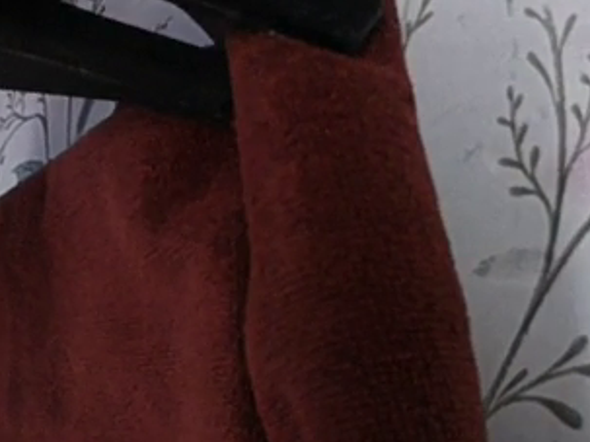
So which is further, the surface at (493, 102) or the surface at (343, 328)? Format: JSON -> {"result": "surface at (493, 102)"}
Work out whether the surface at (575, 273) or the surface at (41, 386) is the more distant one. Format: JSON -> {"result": "surface at (41, 386)"}
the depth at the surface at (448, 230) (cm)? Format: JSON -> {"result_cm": 11.0}
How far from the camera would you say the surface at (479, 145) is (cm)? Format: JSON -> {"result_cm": 11.1}
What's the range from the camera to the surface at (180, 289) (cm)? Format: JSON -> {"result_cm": 12.8}
